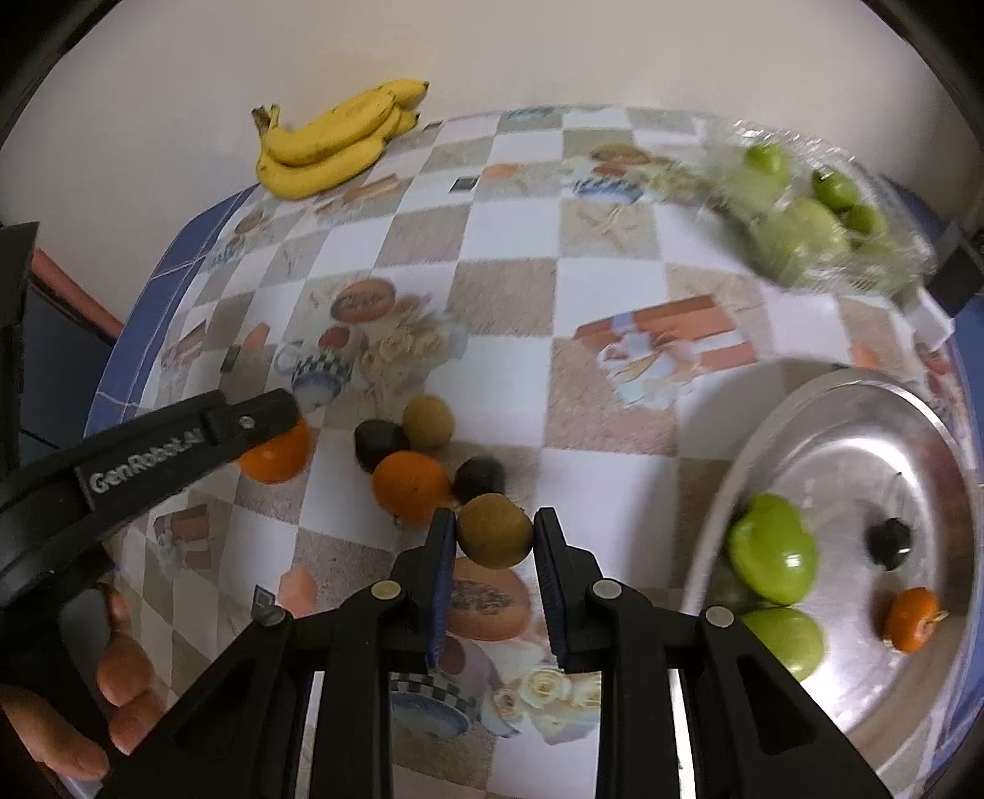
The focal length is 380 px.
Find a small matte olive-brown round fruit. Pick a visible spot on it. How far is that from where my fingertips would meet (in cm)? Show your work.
Where the fingertips would meet: pixel (493, 526), depth ≈ 12.9 cm
Small matte olive-brown round fruit: pixel (493, 528), depth ≈ 11.2 cm
Forward = object depth - fingertip depth = 11.2 - 12.9 = -1.7 cm
Right of the fingertips ≈ 0.0 cm
Down from the fingertips ≈ -0.4 cm
Total distance = √(forward² + right² + down²) = √((-1.7)² + 0.0² + (-0.4)²) = 1.7 cm
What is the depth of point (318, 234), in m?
0.288
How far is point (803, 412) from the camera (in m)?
0.127
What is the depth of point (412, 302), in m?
0.228
